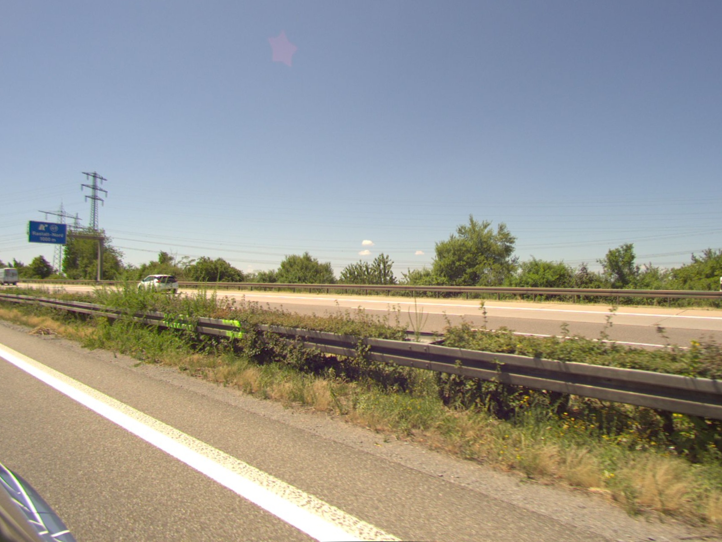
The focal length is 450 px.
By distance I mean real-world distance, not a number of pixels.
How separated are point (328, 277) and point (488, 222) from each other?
57.7 feet

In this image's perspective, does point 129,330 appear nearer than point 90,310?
Yes

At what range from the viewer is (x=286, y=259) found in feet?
144

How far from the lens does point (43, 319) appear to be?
46.7 feet

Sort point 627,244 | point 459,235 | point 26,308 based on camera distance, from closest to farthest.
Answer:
point 26,308 → point 627,244 → point 459,235

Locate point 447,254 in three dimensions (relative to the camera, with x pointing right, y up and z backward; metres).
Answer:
(6.12, 1.11, -31.33)

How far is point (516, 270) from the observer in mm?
30123

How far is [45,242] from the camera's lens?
6286cm

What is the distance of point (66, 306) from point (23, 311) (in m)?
4.51

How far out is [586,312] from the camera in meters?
17.1

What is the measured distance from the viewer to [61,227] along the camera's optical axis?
64.2 metres

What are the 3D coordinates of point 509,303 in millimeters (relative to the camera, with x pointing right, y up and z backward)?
(7506, -1576, -22376)

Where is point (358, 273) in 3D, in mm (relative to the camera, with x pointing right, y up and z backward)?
(-103, -149, -36158)

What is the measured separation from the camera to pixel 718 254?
32460mm

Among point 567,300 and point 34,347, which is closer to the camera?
point 34,347

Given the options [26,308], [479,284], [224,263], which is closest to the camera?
[26,308]

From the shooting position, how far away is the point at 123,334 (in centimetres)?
1100

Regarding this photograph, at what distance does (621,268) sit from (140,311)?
879 inches

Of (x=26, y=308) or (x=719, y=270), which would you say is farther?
(x=719, y=270)

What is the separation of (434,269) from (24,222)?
58288mm

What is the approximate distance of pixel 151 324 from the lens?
10.1 metres

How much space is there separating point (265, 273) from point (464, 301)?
26.1 metres

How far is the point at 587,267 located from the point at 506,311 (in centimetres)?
892
